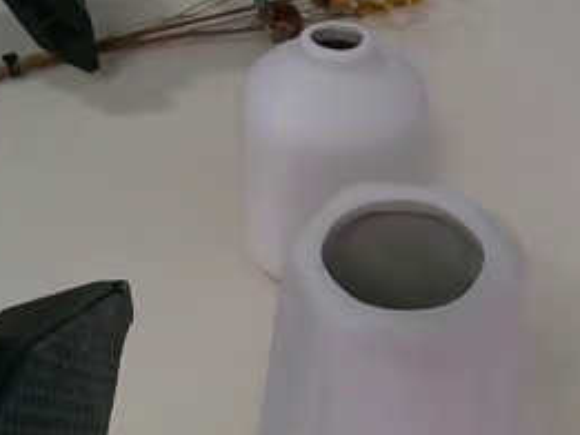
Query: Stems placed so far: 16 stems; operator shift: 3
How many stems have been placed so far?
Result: So far, 16 stems have been placed.
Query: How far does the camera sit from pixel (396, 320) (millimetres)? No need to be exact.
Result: Approx. 158mm.
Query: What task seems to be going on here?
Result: It looks like dried flowers are being arranged in vases, though none has been put in yet.
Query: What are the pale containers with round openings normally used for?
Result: They are normally used for holding and displaying flowers.
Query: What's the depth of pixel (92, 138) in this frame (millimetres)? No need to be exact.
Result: Approx. 420mm.
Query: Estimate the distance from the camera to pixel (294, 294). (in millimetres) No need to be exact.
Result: Approx. 170mm.
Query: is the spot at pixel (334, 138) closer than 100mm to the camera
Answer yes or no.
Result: No.
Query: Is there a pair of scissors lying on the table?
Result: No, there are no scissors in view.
